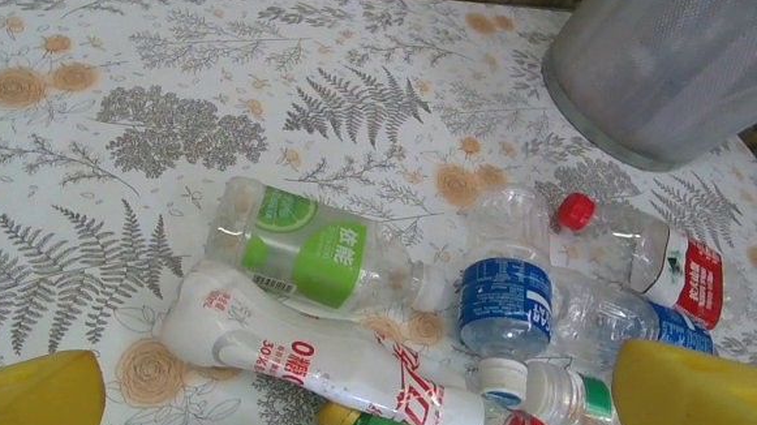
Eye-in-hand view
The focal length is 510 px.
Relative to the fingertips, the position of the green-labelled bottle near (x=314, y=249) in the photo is higher.
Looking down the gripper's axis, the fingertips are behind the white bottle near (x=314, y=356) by 0.136 m.
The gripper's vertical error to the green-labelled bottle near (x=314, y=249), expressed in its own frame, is 0.103 m down.
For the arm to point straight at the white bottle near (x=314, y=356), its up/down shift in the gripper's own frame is 0.131 m down.
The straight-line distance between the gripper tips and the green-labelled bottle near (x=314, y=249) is 0.224 m.
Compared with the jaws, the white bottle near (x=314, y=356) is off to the left.
